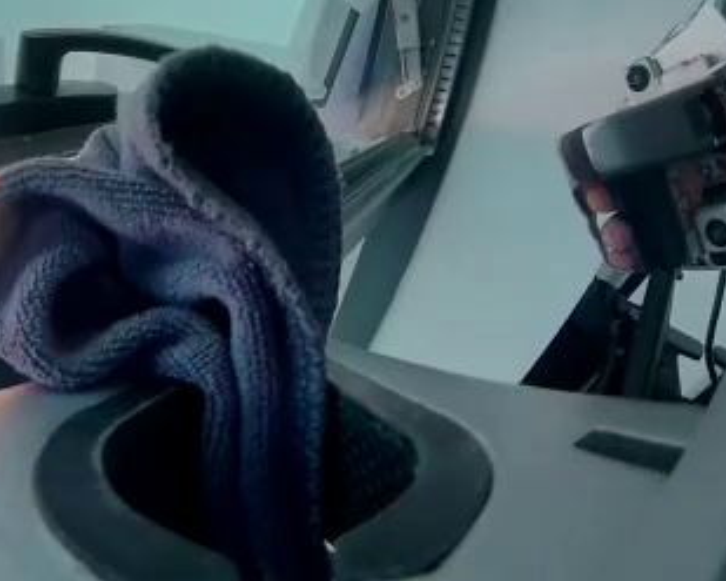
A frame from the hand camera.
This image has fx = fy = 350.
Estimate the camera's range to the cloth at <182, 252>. 0.066 meters
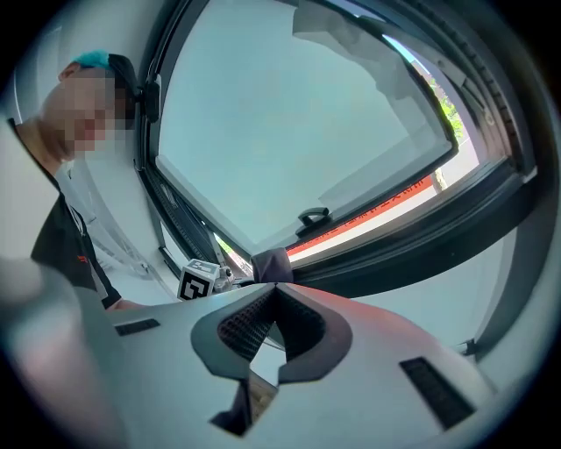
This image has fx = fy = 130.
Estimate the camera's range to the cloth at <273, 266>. 0.252 meters
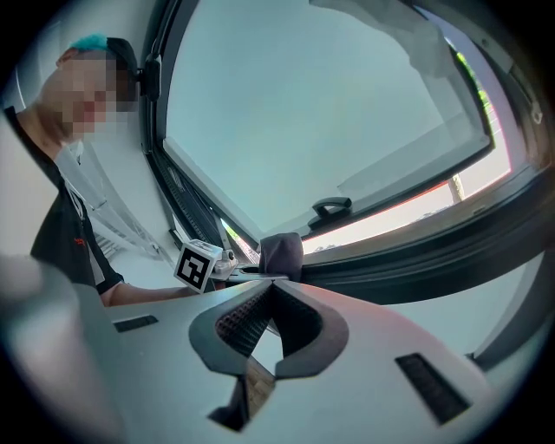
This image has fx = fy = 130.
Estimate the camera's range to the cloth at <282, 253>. 0.235 meters
